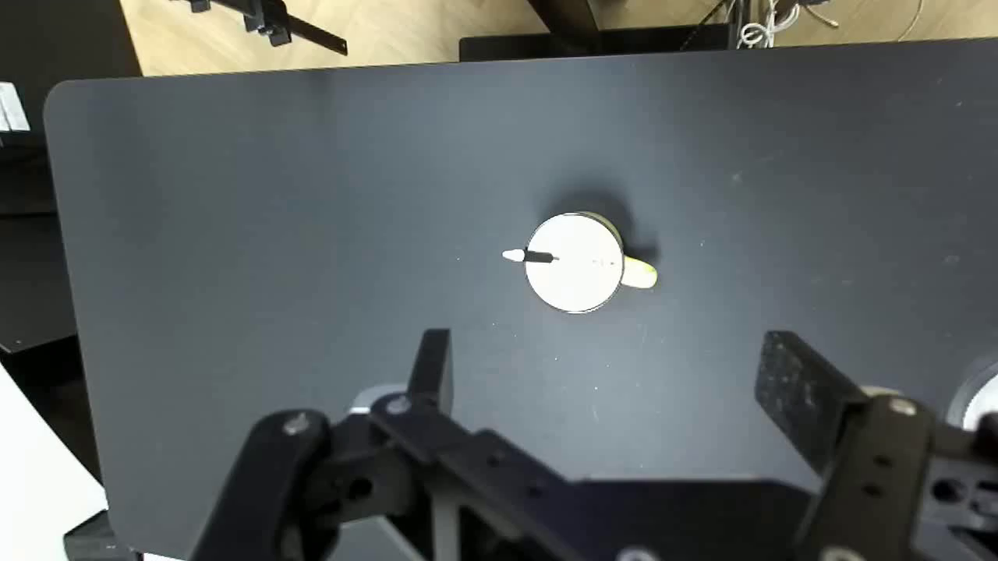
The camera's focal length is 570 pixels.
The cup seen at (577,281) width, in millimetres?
97 mm
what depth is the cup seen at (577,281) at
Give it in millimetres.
547 mm
